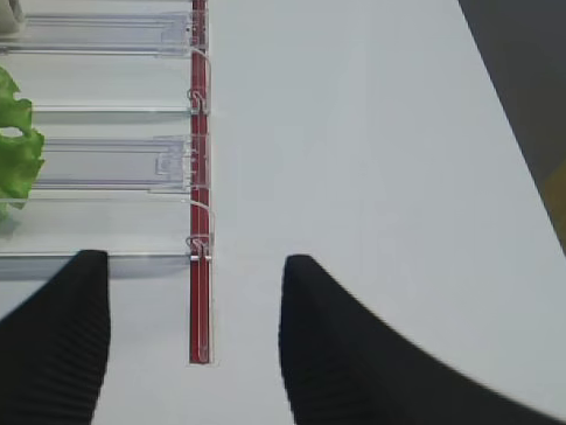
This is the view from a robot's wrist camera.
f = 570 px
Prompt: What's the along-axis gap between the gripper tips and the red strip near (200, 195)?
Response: About 7.9 inches

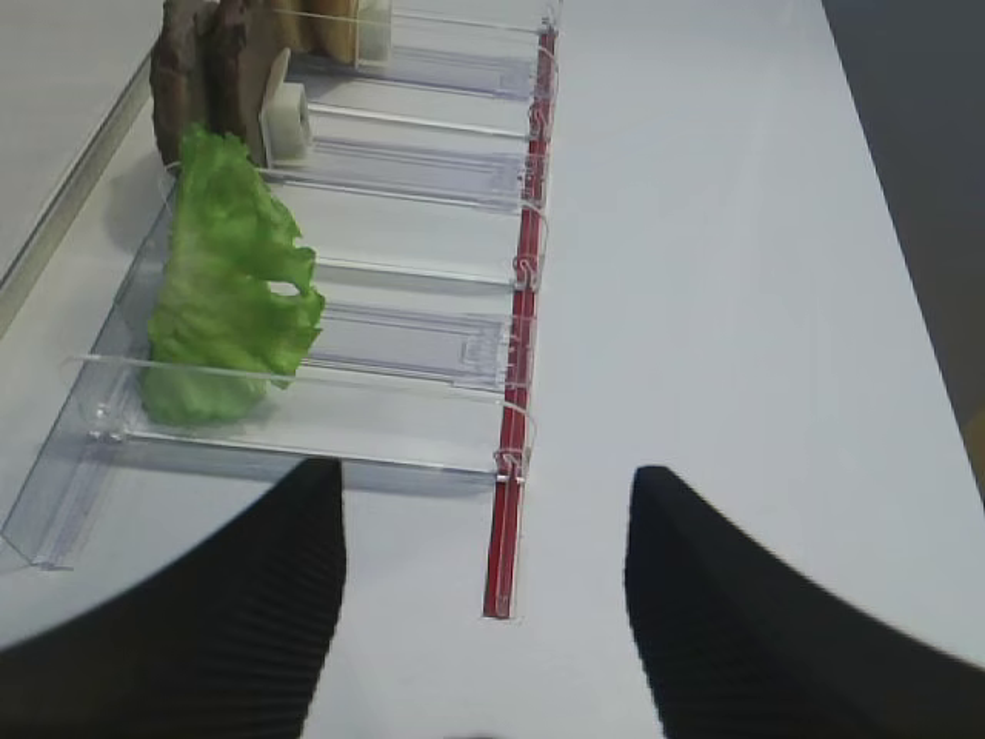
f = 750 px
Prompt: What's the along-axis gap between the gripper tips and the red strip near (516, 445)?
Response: About 7.0 inches

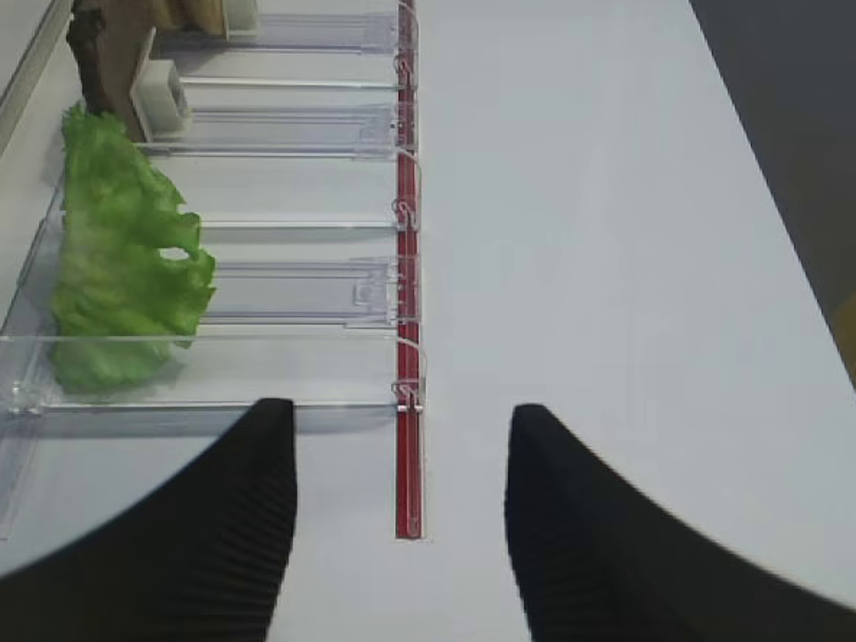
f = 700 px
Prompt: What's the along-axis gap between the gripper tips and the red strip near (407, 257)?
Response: About 9.4 inches

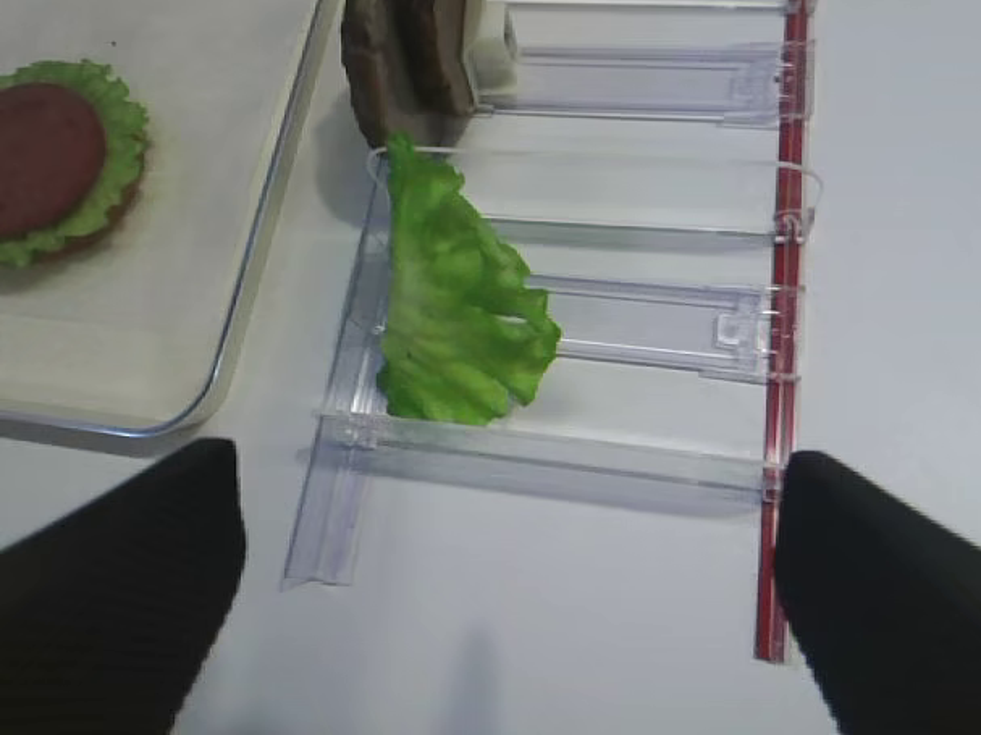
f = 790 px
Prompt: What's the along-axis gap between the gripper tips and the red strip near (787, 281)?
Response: About 7.8 inches

